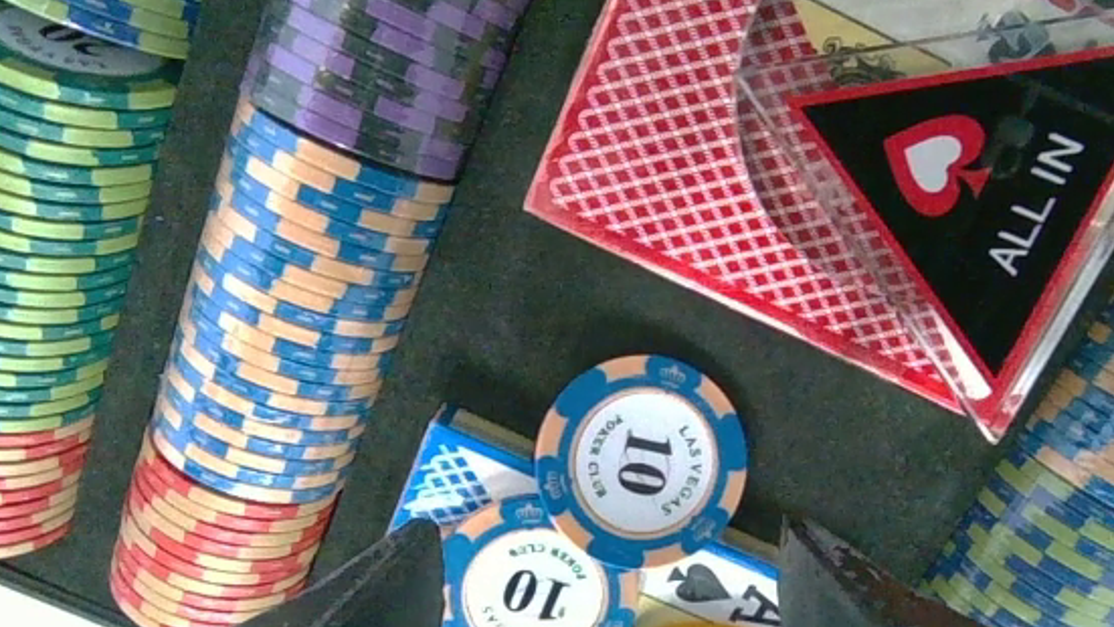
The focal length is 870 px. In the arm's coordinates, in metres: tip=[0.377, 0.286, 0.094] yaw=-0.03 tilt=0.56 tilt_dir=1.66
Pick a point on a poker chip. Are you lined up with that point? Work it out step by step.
Poker chip: at (536, 603)
Where the gripper would land: (613, 501)
Gap right in the picture: about -0.014 m
Gap up in the picture: about -0.021 m
Picture right, in the arm's axes = (cos(yaw), sin(yaw)) = (cos(-0.03), sin(-0.03)) = (1.000, -0.030)
Picture up, in the arm's axes = (-sin(yaw), cos(yaw)) = (0.030, 1.000)
Move = gap right * picture right + gap up * picture up = -0.014 * (1.000, -0.030) + (-0.021) * (0.030, 1.000) = (-0.015, -0.021) m
Goal = tip + move = (0.377, 0.286) + (-0.015, -0.021) = (0.362, 0.265) m
Length of the move = sqrt((-0.015)^2 + (-0.021)^2) = 0.026 m
Lined up (within 0.02 m)? 0.026 >= 0.02, so no
